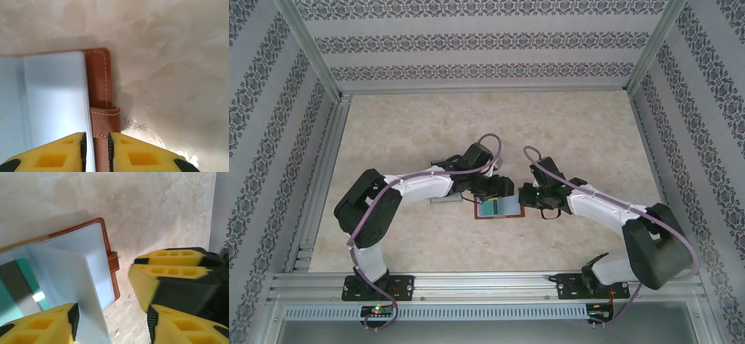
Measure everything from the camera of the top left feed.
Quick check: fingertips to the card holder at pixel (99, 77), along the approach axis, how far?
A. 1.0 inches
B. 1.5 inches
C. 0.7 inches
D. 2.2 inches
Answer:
B. 1.5 inches
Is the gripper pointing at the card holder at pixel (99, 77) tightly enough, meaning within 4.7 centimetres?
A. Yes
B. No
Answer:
A. Yes
